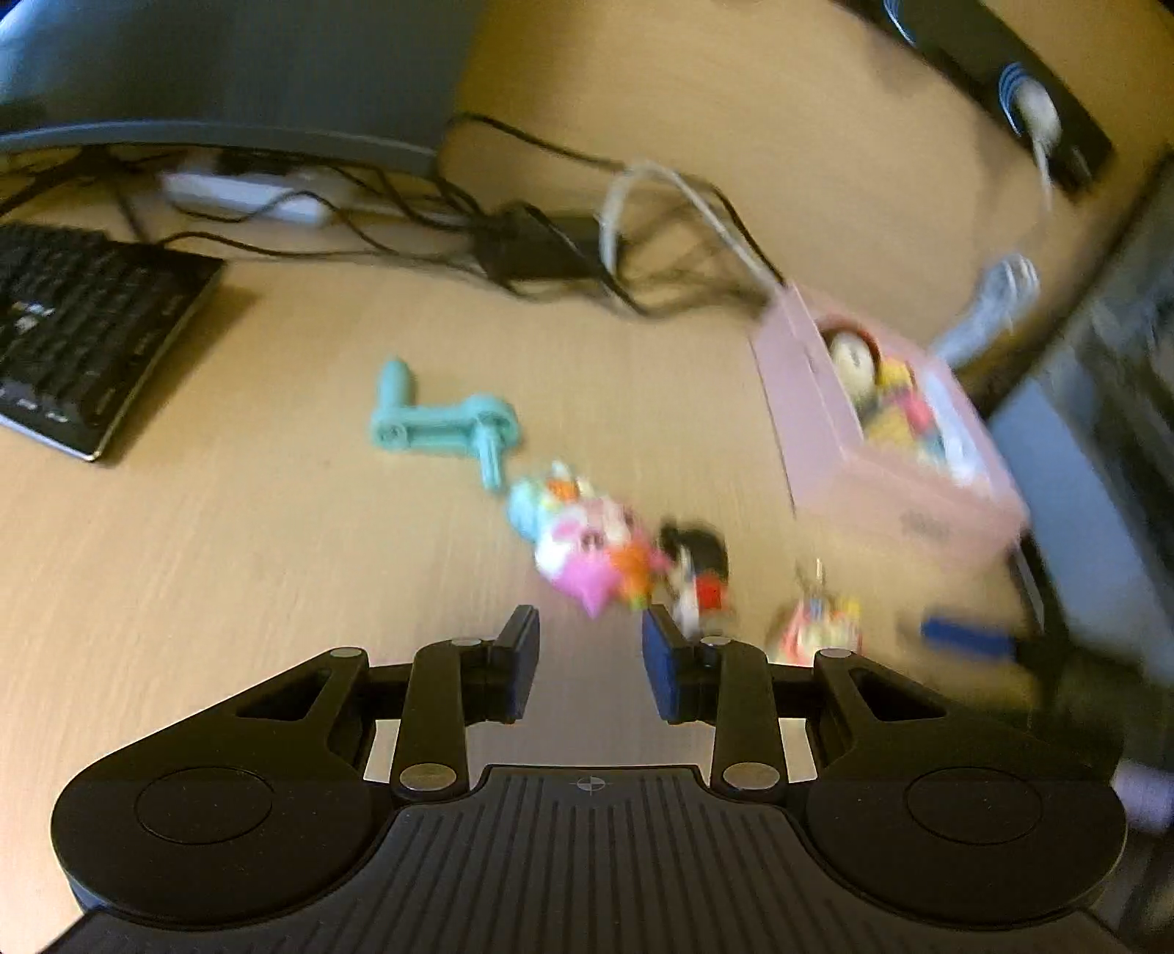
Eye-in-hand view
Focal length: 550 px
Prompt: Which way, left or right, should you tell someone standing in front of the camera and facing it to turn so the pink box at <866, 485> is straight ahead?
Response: left

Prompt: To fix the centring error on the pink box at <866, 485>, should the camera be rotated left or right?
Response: right

